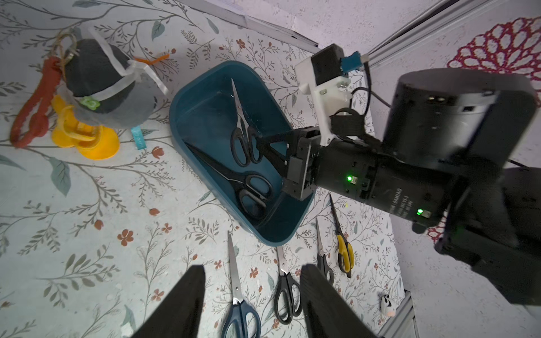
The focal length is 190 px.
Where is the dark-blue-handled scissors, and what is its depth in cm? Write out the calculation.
Position in the image: (245, 131)
Opposite edges: (232, 79), (249, 164)
Apparent span = √((249 − 232)² + (164 − 79)²) = 87 px
Physical span ≈ 12.7 cm
Depth = focal length × physical span / apparent span = 190 × 12.7 / 87 = 27.7 cm
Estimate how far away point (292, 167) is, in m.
0.208
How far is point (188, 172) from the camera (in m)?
0.267
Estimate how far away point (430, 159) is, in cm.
14.2
